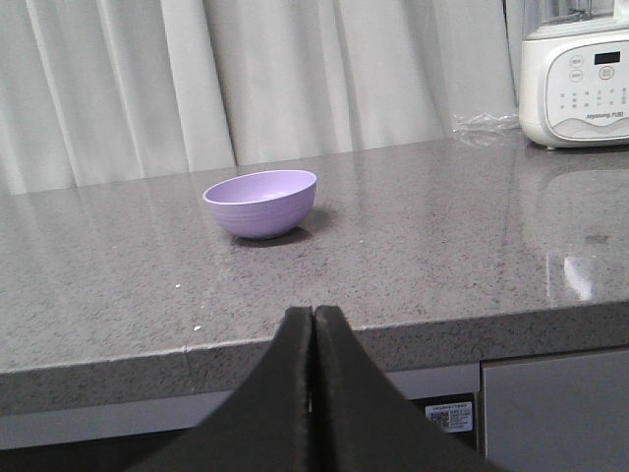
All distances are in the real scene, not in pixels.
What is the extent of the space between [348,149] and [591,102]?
0.433 m

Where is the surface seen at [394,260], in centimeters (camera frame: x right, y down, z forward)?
(7.7, 3.8, 46.5)

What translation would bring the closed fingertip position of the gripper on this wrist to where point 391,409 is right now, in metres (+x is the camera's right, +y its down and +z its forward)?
(0.012, -0.001, -0.046)

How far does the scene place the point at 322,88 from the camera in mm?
947

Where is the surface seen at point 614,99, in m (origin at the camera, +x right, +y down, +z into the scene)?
(0.411, -0.165, 0.668)

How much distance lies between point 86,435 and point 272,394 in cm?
40.7

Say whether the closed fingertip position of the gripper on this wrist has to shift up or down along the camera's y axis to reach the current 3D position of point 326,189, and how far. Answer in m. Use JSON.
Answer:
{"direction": "up", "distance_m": 0.078}

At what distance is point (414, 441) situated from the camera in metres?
0.065

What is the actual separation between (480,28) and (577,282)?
676 mm

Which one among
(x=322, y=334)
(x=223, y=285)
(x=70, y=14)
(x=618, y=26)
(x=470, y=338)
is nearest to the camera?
(x=322, y=334)

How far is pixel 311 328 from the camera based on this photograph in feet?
0.334

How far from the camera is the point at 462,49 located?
0.933m

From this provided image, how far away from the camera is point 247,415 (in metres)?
0.072

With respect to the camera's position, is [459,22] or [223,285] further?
[459,22]

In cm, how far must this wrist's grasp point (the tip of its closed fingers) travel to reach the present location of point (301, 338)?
2.4

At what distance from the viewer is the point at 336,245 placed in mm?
517

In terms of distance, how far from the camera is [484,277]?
1.341ft

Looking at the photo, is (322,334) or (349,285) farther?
(349,285)

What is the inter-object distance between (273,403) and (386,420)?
1.7cm

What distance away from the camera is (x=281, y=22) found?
89.9 cm

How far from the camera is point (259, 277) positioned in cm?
46.8

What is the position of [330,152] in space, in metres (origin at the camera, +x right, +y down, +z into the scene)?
(0.035, -0.137, 0.980)

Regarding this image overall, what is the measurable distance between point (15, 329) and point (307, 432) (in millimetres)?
458

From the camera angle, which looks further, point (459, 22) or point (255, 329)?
point (459, 22)

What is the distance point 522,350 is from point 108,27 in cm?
86.3

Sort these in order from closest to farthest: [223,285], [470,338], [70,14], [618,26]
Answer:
[470,338] → [223,285] → [618,26] → [70,14]

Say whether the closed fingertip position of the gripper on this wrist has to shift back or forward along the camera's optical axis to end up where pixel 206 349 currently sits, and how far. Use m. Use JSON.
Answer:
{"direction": "forward", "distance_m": 0.250}
